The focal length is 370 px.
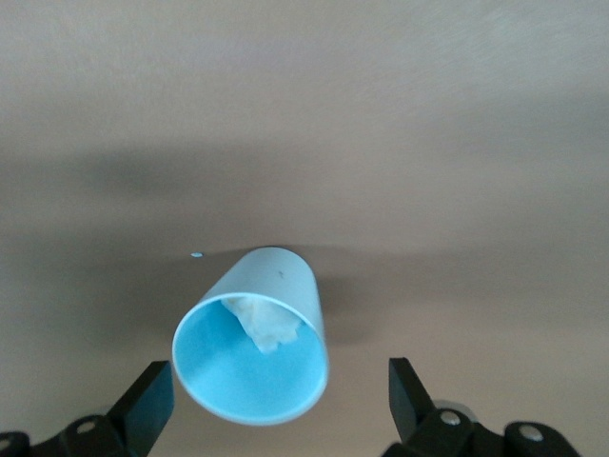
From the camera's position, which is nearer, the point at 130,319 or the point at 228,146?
the point at 228,146

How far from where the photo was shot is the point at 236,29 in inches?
7.99

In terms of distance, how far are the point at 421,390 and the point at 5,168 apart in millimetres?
280

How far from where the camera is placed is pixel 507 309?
0.819 ft

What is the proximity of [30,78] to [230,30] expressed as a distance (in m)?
0.125

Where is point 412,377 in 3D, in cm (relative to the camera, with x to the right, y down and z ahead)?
(3.7, 5.2, 13.0)

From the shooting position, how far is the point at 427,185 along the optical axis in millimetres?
225

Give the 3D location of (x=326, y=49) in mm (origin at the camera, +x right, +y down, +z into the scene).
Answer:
(11, -100, 203)

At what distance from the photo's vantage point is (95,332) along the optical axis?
0.280 meters

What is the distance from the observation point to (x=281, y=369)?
203 millimetres

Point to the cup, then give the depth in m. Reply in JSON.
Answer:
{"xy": [252, 357], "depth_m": 0.212}

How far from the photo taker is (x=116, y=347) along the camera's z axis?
11.17 inches

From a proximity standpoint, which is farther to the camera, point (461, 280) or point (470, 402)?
point (470, 402)

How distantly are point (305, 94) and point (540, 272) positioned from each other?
18.8 centimetres

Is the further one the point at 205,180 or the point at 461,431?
the point at 205,180

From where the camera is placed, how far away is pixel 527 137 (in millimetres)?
211

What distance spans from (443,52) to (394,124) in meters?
0.045

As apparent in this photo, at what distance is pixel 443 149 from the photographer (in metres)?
0.217
